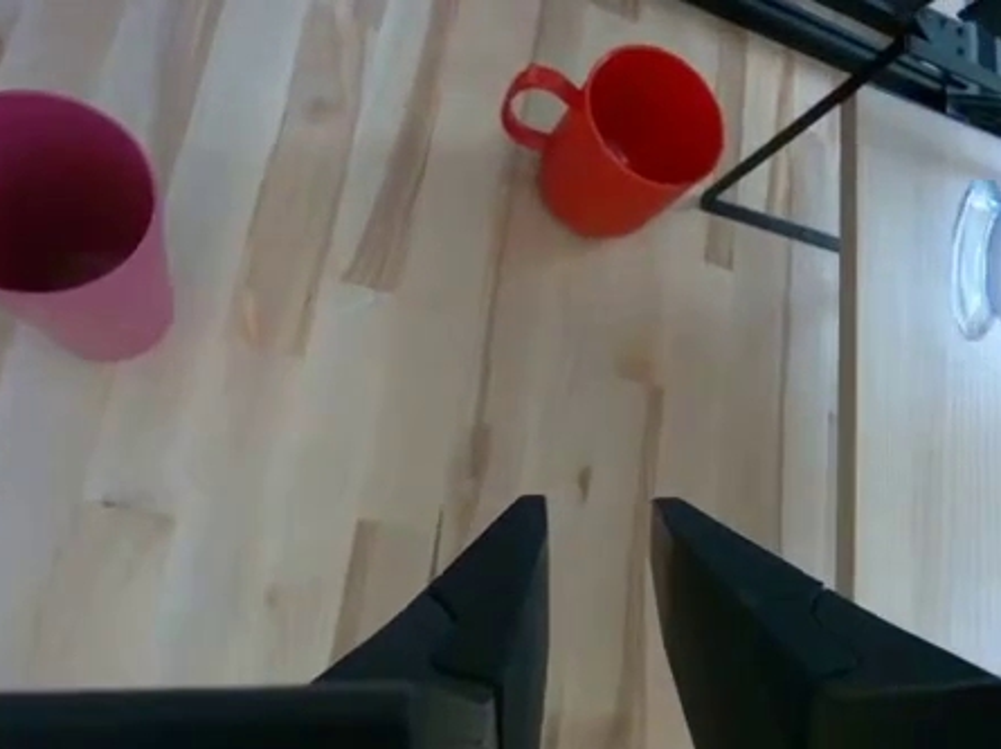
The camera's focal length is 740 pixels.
width of the red mug located at (619,192) in scene:
0.11 m
the cup located at (28,183) distance from the red mug located at (619,192):
0.28 m
